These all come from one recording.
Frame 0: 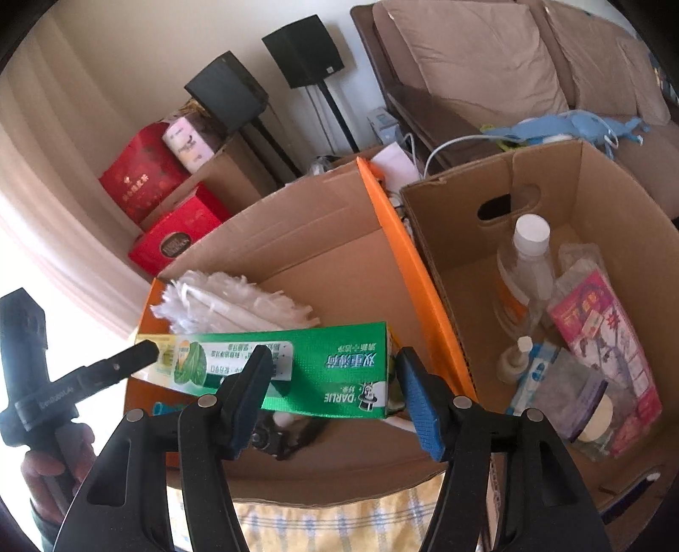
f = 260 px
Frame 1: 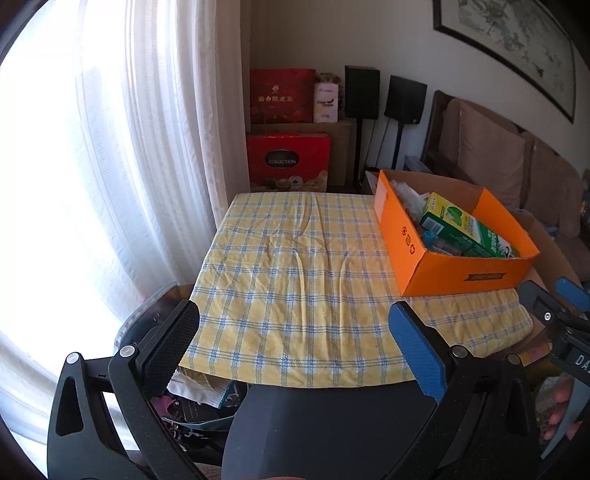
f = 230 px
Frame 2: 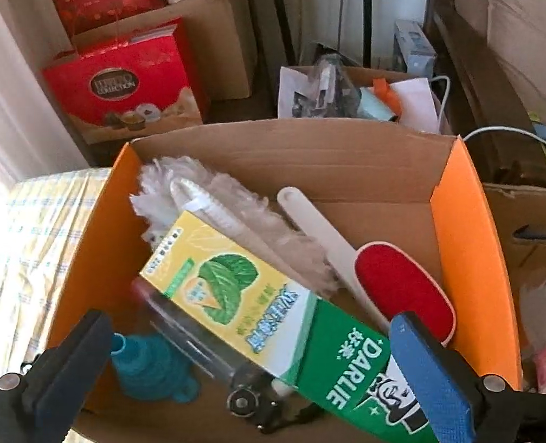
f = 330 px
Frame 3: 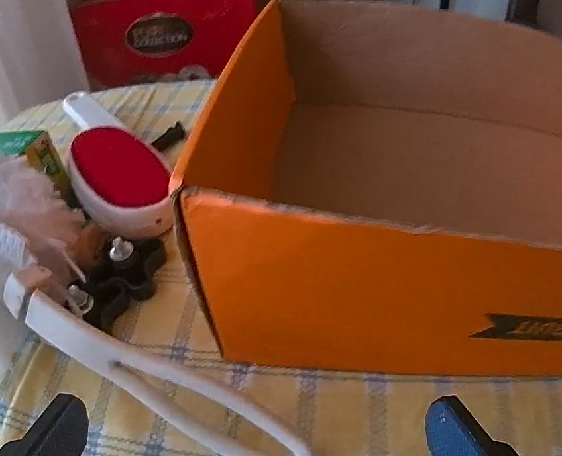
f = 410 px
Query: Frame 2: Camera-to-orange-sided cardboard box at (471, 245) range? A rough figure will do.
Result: 216 mm
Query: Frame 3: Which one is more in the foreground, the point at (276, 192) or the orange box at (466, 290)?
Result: The orange box at (466, 290)
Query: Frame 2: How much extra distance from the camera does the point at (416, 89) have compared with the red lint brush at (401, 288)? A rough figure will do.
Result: 411 mm
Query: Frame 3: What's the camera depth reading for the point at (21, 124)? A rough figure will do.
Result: 371 mm
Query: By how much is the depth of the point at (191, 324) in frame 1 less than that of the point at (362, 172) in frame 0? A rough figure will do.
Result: 130 mm
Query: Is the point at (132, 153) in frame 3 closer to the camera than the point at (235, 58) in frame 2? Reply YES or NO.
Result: YES
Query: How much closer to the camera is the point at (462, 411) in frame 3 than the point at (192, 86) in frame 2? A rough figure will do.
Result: 530 mm
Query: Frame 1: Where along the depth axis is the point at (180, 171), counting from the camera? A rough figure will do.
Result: 434 mm
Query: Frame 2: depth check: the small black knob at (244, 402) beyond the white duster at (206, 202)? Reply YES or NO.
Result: NO
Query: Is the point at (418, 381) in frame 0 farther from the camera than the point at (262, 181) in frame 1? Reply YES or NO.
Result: NO
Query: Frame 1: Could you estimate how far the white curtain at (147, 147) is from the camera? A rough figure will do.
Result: 353 mm
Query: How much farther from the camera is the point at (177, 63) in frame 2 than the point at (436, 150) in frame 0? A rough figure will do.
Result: 173 mm
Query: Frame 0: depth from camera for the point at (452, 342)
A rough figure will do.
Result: 102 mm
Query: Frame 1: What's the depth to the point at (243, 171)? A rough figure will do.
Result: 659 mm
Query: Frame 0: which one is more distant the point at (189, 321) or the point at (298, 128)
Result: The point at (298, 128)
